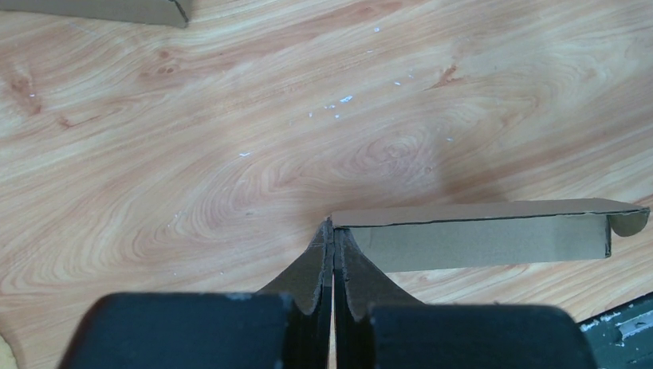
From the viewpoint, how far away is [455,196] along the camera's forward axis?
9.53 inches

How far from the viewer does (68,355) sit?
31mm

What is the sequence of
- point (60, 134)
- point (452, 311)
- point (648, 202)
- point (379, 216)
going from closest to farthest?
1. point (452, 311)
2. point (379, 216)
3. point (60, 134)
4. point (648, 202)

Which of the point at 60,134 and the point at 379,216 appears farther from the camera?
the point at 60,134

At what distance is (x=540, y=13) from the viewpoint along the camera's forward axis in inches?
9.72

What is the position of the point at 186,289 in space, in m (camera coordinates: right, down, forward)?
(-0.093, 0.071, 0.232)

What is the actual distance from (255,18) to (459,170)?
6.94 inches

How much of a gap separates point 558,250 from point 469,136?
0.373 feet

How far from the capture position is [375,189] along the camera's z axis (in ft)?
0.79

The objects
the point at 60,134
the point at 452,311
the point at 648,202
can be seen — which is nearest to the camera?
the point at 452,311

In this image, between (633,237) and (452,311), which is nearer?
(452,311)

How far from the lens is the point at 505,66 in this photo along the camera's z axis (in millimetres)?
245

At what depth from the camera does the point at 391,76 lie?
241 millimetres

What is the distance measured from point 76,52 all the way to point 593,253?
1.042 feet

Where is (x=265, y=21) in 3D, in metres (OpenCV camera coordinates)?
(-0.041, -0.111, 0.237)

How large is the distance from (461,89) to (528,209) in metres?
0.12

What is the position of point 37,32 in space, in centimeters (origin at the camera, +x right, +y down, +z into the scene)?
(-18.7, -9.9, 22.9)

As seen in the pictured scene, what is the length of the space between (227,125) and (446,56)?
0.16 metres

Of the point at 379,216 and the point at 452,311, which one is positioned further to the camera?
the point at 379,216

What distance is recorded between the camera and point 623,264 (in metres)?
0.25

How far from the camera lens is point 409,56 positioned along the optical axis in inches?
9.51

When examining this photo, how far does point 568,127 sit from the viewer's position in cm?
24.7

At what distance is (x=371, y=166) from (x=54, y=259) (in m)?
0.22
